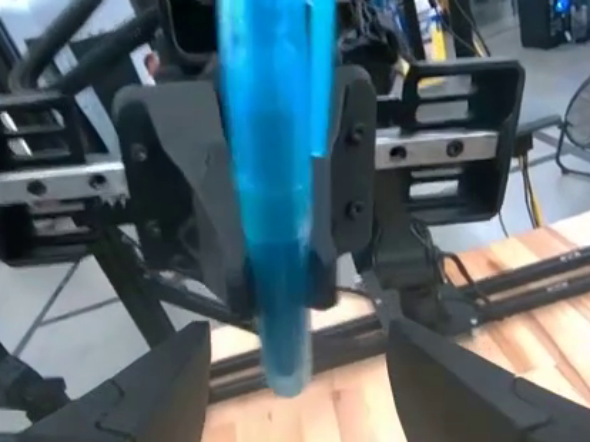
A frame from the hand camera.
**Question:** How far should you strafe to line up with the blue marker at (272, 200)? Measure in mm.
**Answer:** 8 mm left

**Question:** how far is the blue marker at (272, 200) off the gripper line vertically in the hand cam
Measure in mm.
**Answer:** 39 mm up

